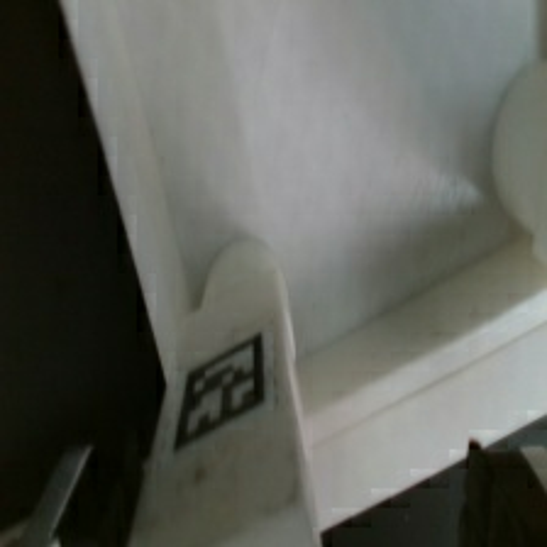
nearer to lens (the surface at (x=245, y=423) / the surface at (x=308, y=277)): The surface at (x=245, y=423)
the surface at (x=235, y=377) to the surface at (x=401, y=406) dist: 6.5 cm
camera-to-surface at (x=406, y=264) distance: 15.2 cm
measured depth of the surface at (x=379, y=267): 15.1 cm
